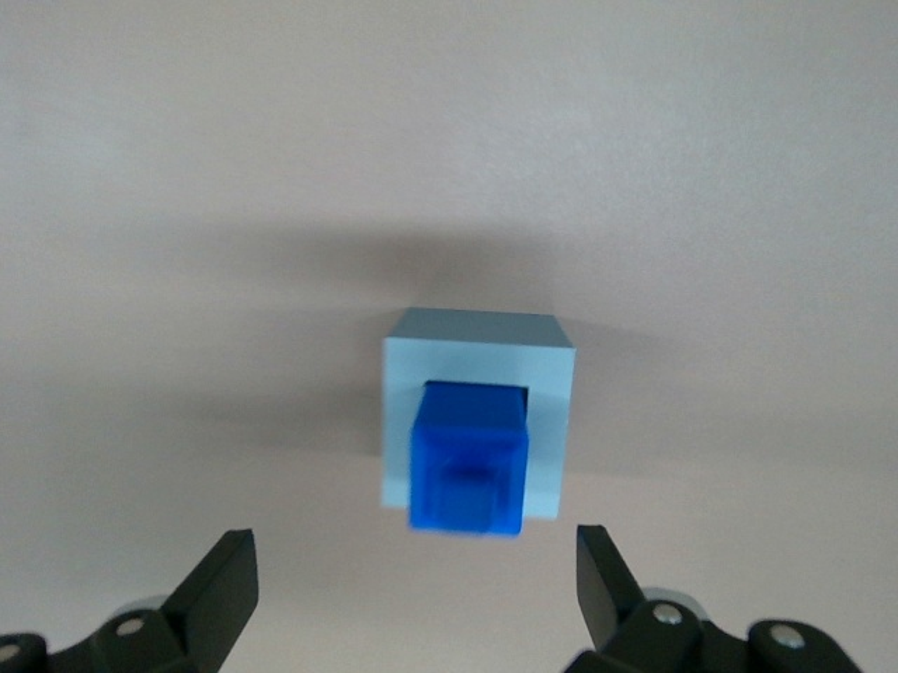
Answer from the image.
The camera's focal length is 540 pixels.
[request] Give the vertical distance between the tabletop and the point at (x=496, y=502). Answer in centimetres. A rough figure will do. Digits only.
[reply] 13
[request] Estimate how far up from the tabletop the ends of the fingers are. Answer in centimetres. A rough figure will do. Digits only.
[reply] 19
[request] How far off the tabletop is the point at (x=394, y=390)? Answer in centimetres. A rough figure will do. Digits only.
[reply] 8
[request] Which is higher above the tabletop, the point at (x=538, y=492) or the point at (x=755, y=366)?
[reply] point at (x=538, y=492)
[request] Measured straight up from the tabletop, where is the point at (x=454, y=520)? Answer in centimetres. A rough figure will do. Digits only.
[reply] 14
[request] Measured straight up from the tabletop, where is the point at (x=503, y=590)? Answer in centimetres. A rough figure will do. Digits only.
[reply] 0
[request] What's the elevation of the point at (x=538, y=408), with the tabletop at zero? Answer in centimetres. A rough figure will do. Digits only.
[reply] 8
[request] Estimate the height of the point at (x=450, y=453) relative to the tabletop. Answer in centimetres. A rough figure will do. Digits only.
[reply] 13
